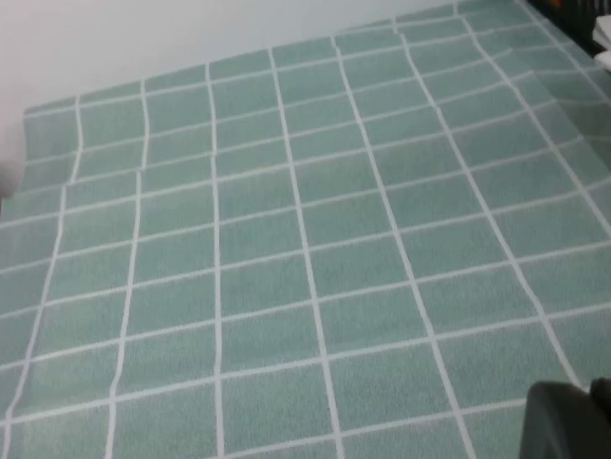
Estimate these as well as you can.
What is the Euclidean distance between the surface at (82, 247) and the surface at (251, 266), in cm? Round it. 11
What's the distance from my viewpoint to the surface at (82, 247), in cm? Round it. 45
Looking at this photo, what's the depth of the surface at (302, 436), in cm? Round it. 31
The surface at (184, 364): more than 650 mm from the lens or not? No.
